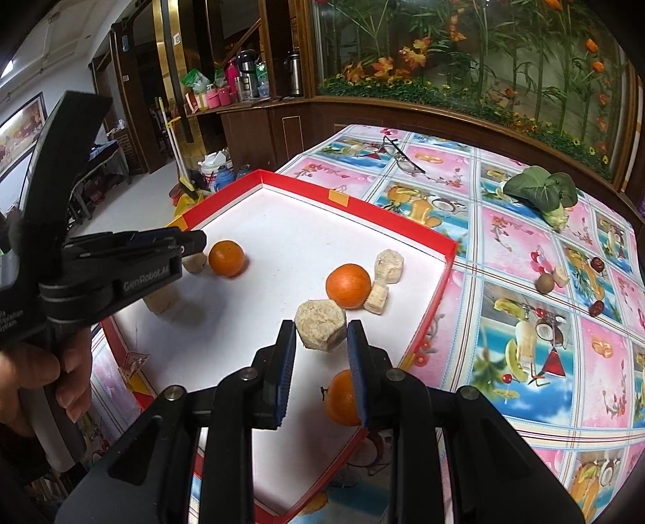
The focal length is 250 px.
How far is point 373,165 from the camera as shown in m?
0.370

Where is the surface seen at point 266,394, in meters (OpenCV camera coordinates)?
(-0.017, 0.042, 0.072)

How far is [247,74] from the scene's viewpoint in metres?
1.186

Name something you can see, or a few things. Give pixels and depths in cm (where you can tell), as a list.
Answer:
- green leafy vegetable [542, 191]
- small brown fruit [544, 281]
- beige fruit chunk [321, 329]: 11.7 cm

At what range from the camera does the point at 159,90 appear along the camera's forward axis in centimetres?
210.5

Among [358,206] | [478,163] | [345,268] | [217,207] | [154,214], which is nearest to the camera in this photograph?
[345,268]

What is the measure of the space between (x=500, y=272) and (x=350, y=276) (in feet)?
0.544

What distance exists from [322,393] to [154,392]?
124 mm

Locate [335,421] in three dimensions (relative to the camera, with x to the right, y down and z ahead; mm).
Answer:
(8, 85, 117)

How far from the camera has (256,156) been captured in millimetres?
1356

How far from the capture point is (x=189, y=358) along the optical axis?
15.6 centimetres

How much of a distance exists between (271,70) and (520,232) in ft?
4.633

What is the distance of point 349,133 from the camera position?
468 millimetres

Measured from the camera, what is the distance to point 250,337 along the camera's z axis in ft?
0.554

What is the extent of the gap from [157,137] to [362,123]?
9.665 ft

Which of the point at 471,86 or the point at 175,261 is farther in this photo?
the point at 471,86

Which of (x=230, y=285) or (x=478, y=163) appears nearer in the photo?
(x=230, y=285)

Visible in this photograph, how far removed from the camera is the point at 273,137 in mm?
1225
